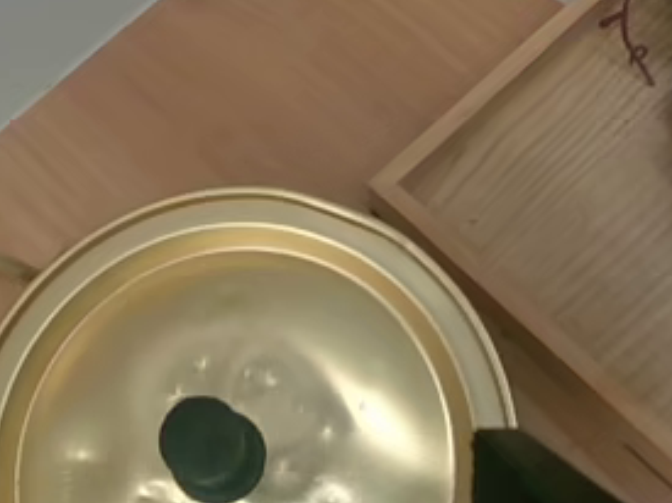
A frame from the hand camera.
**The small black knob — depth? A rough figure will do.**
0.25 m.

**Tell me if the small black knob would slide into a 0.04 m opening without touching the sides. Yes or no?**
Yes.

